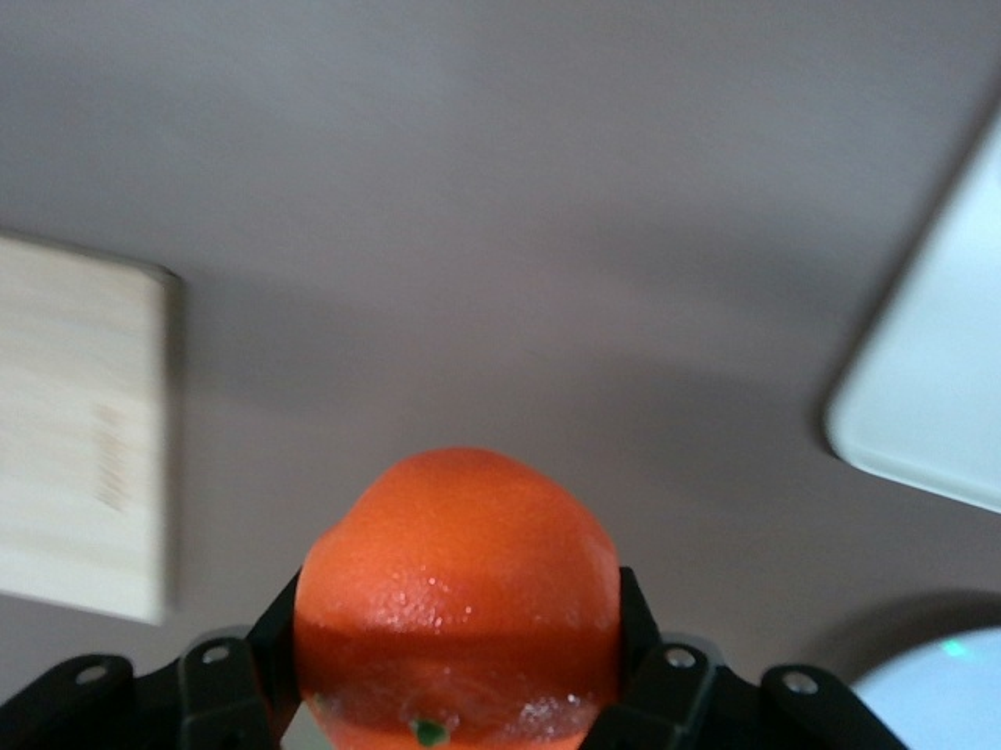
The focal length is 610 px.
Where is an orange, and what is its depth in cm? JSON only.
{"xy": [457, 605], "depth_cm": 11.1}
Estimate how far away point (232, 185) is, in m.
0.30
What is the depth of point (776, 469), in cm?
35.4
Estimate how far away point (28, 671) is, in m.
0.43
